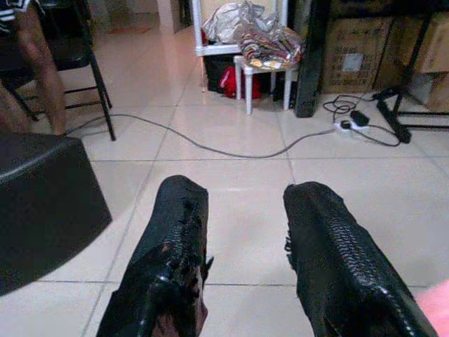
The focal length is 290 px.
Input: What's the minimum gripper opening that fits around the small white tag? A rough figure will do.
Output: approx. 0.1 meters
Input: What's the range from the camera to the small white tag? A rough figure will do.
Output: approx. 1.5 meters
